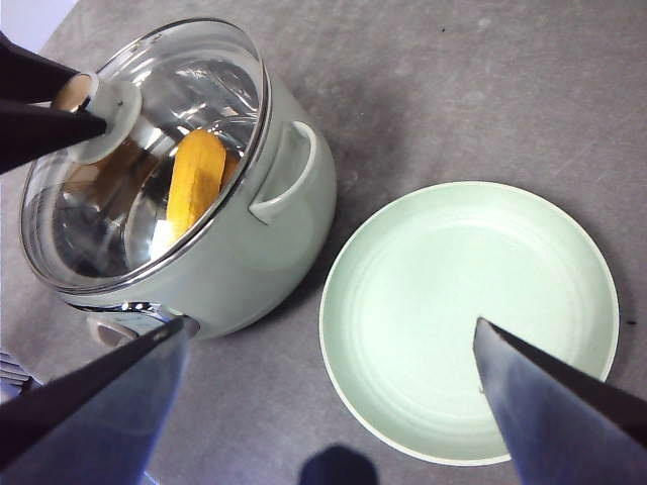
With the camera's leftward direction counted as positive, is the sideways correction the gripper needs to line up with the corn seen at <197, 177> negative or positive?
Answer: Positive
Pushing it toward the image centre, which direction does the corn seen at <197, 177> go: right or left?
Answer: Right
